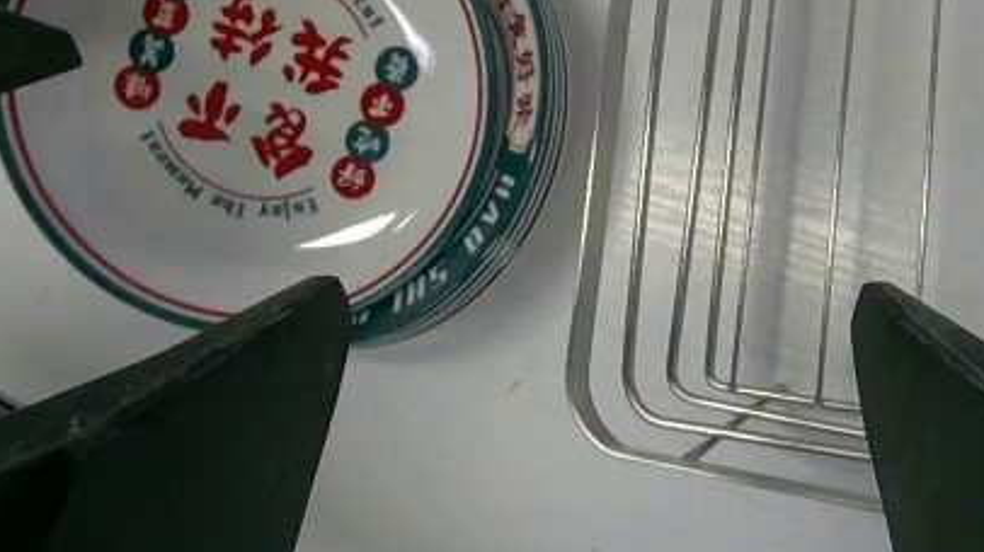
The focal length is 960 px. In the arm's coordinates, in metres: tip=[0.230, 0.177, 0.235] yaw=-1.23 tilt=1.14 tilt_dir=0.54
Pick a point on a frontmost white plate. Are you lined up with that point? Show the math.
Frontmost white plate: at (275, 117)
Spot straight below the gripper: (861, 358)
Offset right in the image ≈ -0.219 m
Offset up in the image ≈ 0.098 m
Image right, in the arm's axes = (cos(yaw), sin(yaw)) = (cos(-1.23), sin(-1.23)) = (0.334, -0.942)
Image up, in the arm's axes = (-sin(yaw), cos(yaw)) = (0.942, 0.334)
Move = offset right × image right + offset up × image up = -0.219 × (0.334, -0.942) + 0.098 × (0.942, 0.334) = (0.019, 0.239) m
Goal = tip + move = (0.230, 0.177) + (0.019, 0.239) = (0.249, 0.416) m
Distance to move = √(0.019² + 0.239²) = 0.240 m
Lined up (within 0.02 m)? 0.240 ≥ 0.02, so no
